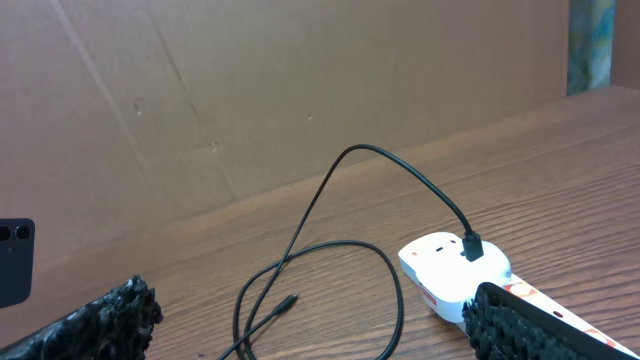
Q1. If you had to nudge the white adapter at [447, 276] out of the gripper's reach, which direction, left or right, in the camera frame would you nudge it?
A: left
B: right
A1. B

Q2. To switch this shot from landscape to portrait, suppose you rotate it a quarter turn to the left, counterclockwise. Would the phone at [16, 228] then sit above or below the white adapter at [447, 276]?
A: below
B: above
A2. A

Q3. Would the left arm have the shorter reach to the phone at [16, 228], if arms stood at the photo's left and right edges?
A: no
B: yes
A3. B

